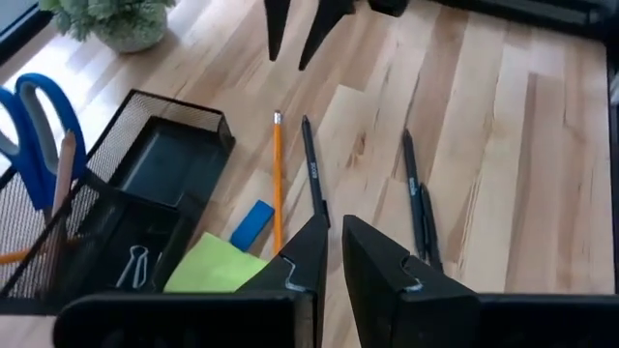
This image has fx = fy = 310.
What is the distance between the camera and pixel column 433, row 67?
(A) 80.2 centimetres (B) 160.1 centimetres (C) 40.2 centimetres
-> C
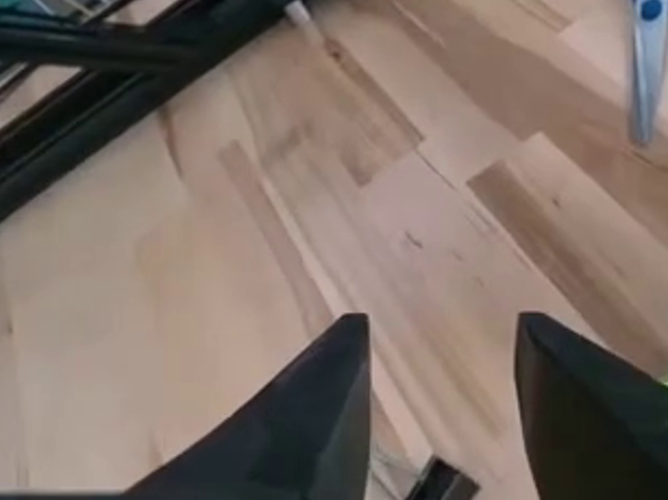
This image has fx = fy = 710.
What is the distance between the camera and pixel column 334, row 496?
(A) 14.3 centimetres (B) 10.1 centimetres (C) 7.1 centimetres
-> C
